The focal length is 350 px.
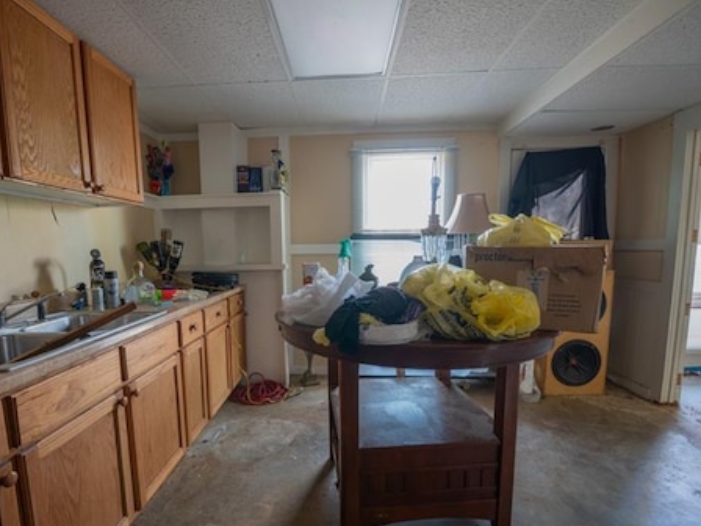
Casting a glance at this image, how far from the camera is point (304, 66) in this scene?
6.84 feet

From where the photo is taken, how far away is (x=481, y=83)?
7.78 ft

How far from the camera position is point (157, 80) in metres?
2.10

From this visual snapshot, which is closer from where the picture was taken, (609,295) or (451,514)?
(451,514)

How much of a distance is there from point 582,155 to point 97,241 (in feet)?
12.4

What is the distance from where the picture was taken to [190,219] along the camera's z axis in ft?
9.87

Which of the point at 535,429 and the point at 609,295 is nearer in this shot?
the point at 535,429

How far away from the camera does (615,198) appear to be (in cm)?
320

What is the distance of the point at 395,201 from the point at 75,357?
2610mm

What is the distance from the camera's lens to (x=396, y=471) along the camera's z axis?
1.34 meters

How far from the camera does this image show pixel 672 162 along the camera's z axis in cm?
271

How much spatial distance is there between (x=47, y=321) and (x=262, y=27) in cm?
168

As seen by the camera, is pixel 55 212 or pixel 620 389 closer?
pixel 55 212

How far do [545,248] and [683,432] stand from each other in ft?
6.80

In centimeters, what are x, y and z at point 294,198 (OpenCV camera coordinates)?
(-52, -58, 319)

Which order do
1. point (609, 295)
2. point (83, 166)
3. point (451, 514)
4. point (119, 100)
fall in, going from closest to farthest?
1. point (451, 514)
2. point (83, 166)
3. point (119, 100)
4. point (609, 295)

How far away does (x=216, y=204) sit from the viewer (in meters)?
2.77

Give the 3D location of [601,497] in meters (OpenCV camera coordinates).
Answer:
(1.20, 1.14, 1.70)

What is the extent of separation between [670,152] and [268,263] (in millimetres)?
3138

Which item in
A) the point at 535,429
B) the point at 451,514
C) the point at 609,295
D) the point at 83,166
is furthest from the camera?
the point at 609,295

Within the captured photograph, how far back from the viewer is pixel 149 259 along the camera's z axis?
2540 millimetres

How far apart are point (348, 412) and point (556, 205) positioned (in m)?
2.76

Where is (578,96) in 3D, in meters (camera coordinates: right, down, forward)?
(1.39, -1.02, 2.31)
